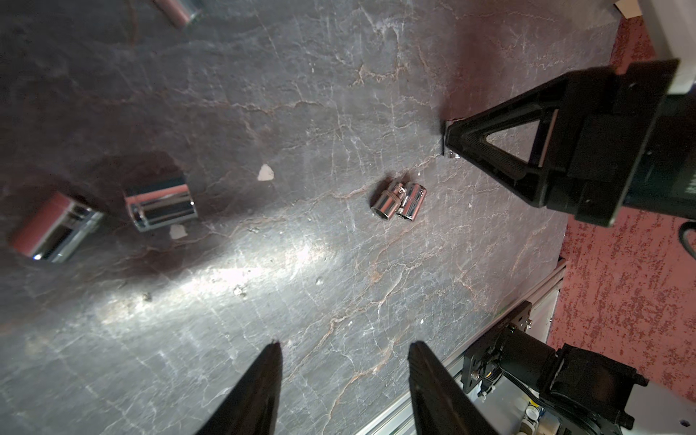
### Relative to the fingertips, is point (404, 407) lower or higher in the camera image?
Lower.

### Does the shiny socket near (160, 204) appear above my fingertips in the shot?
Yes.

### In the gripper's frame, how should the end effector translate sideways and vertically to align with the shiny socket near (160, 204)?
70 mm left, then 50 mm up.

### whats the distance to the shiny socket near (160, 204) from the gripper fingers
89 mm.

